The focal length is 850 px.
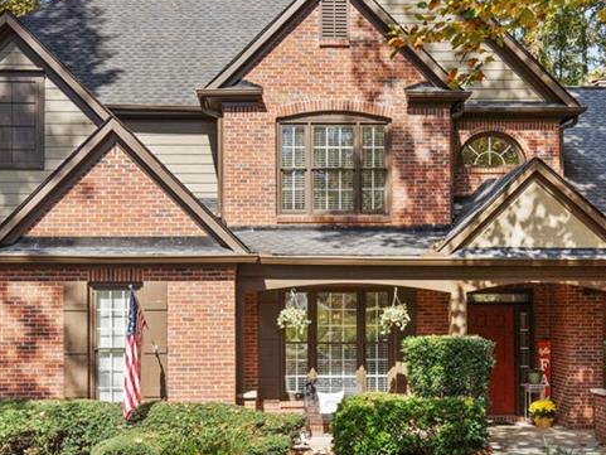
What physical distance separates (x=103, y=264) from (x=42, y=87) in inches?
143

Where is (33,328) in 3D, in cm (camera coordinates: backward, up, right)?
(-1448, -169, -453)

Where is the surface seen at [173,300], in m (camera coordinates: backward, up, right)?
(-14.43, -1.23, -2.18)

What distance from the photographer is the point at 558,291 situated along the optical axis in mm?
16868

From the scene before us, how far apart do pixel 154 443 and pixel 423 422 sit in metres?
3.89

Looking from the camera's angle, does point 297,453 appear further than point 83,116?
No

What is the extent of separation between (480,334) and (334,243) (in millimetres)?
4238

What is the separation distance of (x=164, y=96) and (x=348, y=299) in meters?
5.48

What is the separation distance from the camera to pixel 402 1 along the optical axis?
17.4 meters

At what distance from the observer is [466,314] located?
16.6 m

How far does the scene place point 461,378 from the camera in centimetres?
1318

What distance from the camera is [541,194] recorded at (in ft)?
50.5

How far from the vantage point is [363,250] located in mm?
15341

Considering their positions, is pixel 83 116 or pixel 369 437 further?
pixel 83 116

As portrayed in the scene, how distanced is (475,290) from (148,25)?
921 cm

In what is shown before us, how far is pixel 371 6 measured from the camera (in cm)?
1606

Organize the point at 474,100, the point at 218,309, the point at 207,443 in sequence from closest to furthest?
the point at 207,443
the point at 218,309
the point at 474,100

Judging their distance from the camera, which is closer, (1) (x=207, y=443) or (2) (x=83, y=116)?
(1) (x=207, y=443)

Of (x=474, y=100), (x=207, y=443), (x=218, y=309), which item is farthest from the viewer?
(x=474, y=100)

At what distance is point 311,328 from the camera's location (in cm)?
1667

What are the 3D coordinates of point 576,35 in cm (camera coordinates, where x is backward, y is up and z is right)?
(-3512, 800, 1143)

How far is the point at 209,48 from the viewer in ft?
59.7

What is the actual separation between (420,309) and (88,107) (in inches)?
289
